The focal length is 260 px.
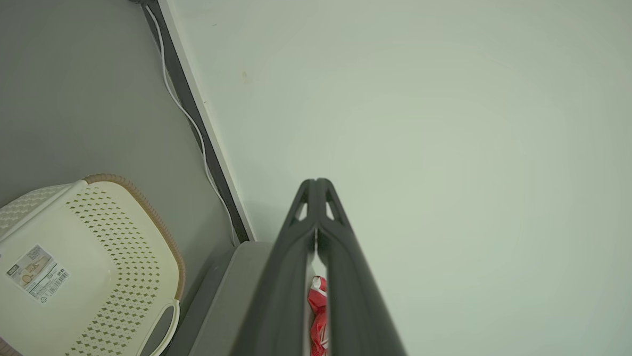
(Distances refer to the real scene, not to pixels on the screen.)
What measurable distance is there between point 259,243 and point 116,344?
37.6 centimetres

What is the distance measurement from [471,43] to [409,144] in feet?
0.726

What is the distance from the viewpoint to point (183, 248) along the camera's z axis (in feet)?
2.023

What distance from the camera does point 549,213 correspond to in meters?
0.655

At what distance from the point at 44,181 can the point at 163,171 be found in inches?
8.82

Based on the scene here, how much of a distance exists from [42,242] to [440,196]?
767 millimetres

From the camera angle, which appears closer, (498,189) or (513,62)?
(513,62)

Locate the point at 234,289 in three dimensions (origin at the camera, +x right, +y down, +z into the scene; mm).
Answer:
(-185, 252, 594)

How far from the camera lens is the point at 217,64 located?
55.0cm

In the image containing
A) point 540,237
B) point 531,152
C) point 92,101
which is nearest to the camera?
point 92,101

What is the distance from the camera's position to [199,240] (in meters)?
0.676

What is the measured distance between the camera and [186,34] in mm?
519

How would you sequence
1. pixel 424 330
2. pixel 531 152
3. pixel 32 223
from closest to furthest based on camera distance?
pixel 32 223 → pixel 531 152 → pixel 424 330

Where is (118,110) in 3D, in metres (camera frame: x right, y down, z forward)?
(-0.350, -0.120, 0.446)

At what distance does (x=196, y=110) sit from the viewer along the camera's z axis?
61.9 centimetres

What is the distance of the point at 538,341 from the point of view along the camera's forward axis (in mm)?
998

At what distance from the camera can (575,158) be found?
0.559 meters

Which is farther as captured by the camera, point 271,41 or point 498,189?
point 498,189

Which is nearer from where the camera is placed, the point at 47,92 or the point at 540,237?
the point at 47,92

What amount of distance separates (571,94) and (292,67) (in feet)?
1.738

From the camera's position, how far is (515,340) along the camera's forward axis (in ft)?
3.356

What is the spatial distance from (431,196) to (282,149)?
39.5 cm

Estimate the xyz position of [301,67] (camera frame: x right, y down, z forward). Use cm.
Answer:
(-3.0, -22.4, 53.1)
